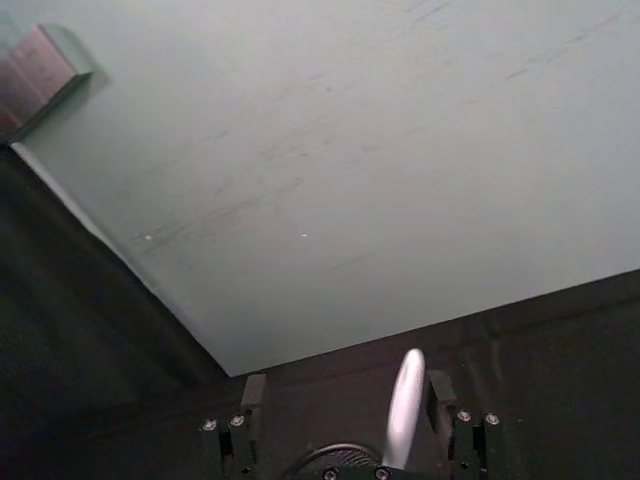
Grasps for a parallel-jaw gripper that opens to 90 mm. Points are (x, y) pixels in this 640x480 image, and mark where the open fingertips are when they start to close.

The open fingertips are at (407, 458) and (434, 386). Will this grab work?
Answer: No

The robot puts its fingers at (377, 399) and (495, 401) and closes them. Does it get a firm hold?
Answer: Yes

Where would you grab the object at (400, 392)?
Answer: [[385, 423], [461, 417]]

